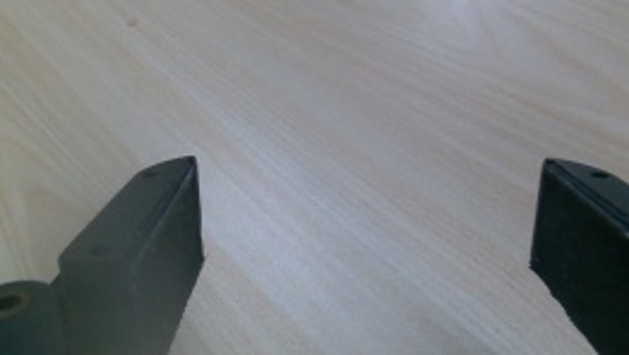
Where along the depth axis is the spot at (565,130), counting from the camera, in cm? Roughly 17.6 cm.
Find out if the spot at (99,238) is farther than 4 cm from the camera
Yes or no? Yes.
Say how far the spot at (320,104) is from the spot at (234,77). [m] Roughly 0.042 m.
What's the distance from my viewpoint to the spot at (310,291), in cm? Roughly 15.7 cm.
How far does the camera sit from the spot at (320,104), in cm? Roughly 20.2 cm.
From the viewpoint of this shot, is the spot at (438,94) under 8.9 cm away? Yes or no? No.
